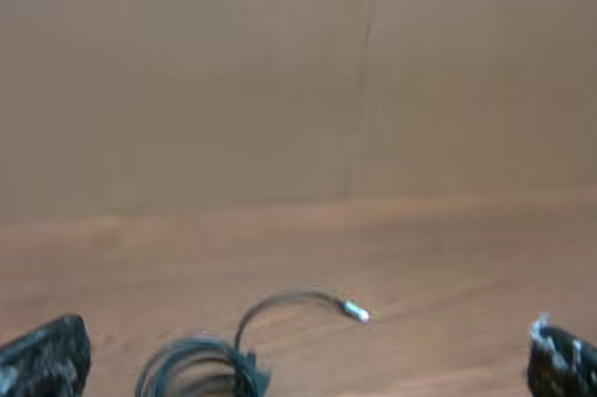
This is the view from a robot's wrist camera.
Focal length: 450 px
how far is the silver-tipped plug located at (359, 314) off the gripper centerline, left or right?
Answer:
Around 50 mm to the right.
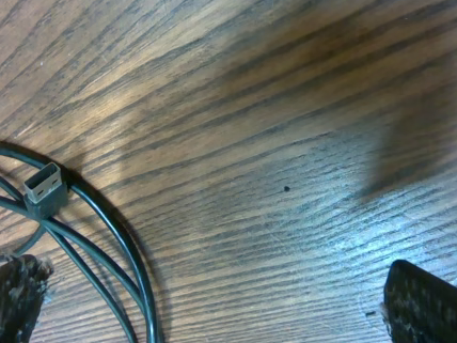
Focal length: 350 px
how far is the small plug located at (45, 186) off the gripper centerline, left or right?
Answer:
Around 64 mm to the left.
